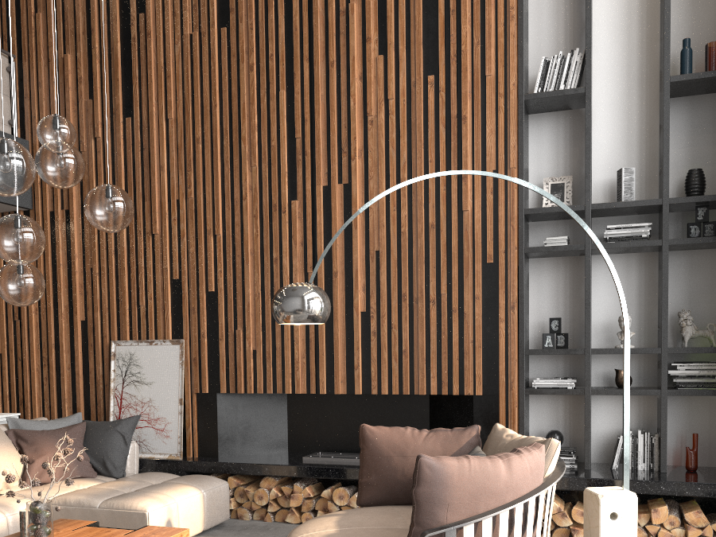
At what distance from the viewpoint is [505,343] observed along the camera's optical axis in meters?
4.97

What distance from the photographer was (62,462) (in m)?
5.14

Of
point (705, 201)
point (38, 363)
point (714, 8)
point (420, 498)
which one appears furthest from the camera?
point (38, 363)

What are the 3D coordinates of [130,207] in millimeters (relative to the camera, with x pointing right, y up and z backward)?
(-1141, 298, -3627)

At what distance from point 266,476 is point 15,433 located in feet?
6.35

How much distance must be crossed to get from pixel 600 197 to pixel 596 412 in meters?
1.62

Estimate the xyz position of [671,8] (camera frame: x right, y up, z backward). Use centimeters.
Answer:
(225, 184, -533)

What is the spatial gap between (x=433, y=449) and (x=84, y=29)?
481 cm

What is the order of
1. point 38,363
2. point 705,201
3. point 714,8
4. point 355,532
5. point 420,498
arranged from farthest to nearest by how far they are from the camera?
point 38,363
point 714,8
point 705,201
point 355,532
point 420,498

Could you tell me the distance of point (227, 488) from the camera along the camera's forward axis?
520cm

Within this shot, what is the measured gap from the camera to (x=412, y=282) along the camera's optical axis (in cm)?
525

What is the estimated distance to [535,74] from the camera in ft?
18.4

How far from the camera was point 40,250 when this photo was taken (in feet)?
11.2

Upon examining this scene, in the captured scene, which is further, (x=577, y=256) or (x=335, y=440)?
(x=335, y=440)

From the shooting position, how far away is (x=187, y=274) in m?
5.91

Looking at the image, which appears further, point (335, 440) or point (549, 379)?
point (335, 440)

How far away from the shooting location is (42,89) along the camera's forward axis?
6.53m

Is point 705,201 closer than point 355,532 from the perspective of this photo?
No

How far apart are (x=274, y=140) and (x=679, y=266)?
10.5 feet

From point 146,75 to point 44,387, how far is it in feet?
9.40

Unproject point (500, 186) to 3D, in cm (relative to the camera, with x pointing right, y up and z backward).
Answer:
(101, 57, -510)

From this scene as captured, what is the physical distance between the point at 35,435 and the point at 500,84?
429cm

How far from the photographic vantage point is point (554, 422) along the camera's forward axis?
525 centimetres
